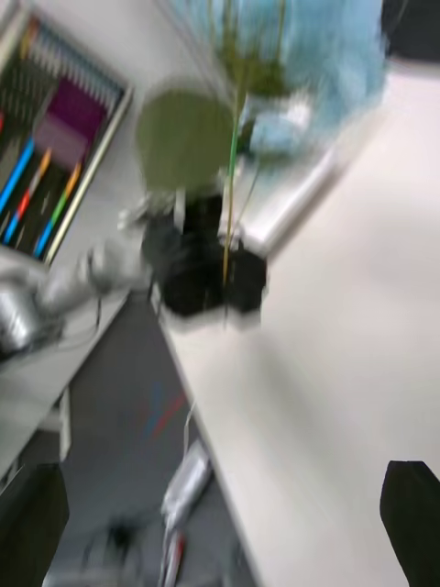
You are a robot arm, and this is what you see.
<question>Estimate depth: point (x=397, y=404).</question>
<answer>~443 millimeters</answer>
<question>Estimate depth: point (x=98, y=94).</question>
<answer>~1884 millimeters</answer>
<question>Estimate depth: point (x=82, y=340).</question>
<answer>~2871 millimeters</answer>
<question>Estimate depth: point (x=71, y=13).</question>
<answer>~1711 millimeters</answer>
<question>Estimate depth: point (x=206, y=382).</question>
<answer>~725 millimeters</answer>
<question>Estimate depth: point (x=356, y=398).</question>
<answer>~485 millimeters</answer>
